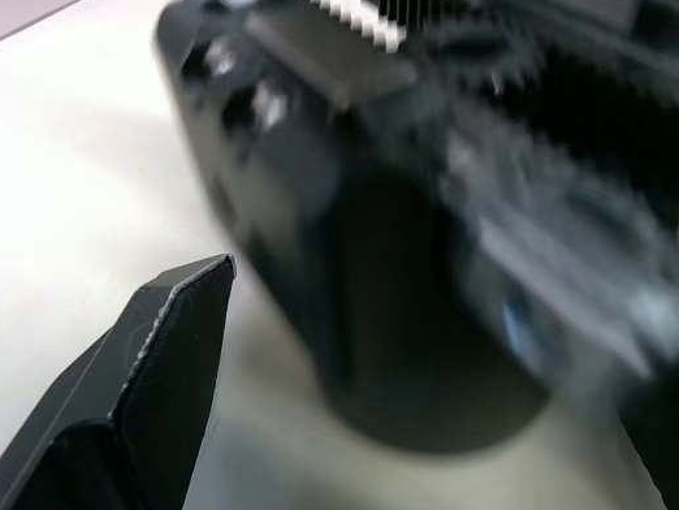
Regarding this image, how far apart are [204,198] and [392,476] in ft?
0.24

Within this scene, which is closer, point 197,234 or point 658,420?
point 658,420

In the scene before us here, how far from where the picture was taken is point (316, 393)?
0.316ft

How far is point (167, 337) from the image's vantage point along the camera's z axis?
6.9 cm

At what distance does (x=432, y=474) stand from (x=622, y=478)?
0.03 metres

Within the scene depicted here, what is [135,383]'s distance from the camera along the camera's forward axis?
64 millimetres

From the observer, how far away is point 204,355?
8.2cm

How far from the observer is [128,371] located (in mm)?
64

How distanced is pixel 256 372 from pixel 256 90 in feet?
0.17

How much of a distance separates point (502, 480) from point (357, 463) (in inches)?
0.98

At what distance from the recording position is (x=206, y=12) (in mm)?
87

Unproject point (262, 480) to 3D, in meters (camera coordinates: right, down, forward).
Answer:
(-0.013, 0.038, 0.087)

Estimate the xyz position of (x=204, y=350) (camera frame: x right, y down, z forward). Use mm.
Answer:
(-21, 15, 81)

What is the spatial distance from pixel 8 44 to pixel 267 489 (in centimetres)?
19.8

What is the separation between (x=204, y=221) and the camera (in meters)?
0.12

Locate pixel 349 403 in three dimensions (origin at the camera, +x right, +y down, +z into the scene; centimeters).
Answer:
(0.2, 2.5, 8.8)

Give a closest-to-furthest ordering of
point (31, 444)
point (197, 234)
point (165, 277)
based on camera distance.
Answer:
point (31, 444) < point (165, 277) < point (197, 234)

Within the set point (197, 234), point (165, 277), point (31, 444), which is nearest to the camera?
point (31, 444)

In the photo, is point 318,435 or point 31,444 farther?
point 318,435

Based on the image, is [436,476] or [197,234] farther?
[197,234]

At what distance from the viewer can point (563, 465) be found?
85 millimetres

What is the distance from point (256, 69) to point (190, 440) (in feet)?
0.19

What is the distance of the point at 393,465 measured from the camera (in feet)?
0.29
